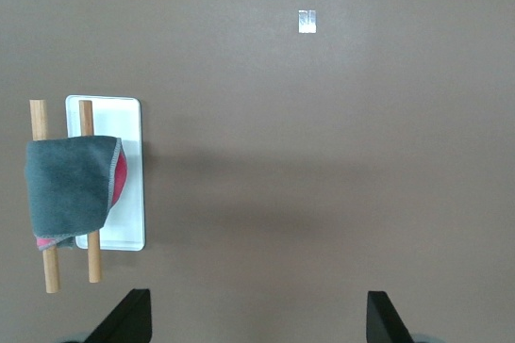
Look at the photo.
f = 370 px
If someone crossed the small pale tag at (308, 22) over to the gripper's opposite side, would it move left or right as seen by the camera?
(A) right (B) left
(B)
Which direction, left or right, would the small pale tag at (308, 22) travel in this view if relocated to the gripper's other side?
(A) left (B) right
(A)
